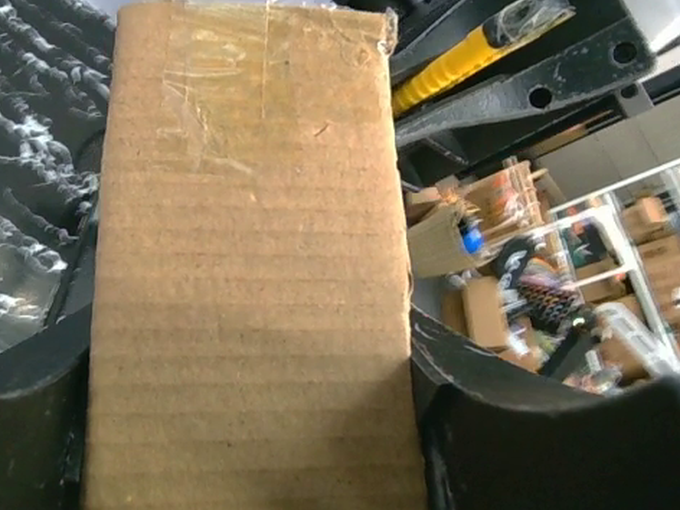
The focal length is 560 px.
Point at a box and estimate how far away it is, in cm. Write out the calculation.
Location: (254, 414)
Endpoints: (97, 272), (408, 272)
Apparent size = 408 - 97 = 311 px
True size ≈ 5.0 cm
Depth = focal length · true size / apparent size = 560 · 5.0 / 311 = 9.0 cm
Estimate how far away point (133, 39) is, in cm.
10.1
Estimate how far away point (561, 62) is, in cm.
20.2
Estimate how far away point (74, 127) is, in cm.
66.4
